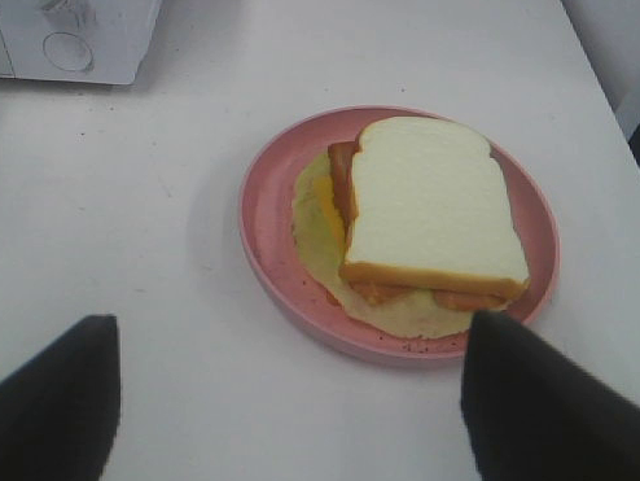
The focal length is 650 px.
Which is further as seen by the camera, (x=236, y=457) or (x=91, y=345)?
(x=236, y=457)

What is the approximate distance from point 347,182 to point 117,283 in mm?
160

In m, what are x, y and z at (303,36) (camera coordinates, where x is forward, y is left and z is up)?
(0.593, 0.015, 0.190)

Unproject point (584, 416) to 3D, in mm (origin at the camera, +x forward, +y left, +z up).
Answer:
(85, -33, -22)

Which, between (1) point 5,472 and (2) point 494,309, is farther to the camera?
(2) point 494,309

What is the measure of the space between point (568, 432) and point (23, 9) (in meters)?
0.48

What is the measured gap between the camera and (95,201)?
45.0 cm

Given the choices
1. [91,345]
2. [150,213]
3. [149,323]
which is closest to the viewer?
[91,345]

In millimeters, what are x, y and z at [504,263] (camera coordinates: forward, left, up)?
(382, -106, -13)

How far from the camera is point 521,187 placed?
46.0 cm

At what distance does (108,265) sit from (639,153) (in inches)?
20.46

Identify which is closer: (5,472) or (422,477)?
(5,472)

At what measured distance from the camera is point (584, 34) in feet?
2.13

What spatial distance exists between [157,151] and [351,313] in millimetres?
203

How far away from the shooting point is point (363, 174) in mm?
412

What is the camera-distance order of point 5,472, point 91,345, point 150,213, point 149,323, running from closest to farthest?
point 5,472
point 91,345
point 149,323
point 150,213

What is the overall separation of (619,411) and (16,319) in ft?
1.23

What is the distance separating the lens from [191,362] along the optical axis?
38.1 centimetres

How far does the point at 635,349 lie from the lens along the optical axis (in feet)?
1.36

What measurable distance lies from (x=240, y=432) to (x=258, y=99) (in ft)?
0.92

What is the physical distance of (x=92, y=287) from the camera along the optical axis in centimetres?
40.7

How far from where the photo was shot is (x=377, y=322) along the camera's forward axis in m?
0.39

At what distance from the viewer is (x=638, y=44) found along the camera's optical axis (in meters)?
0.56
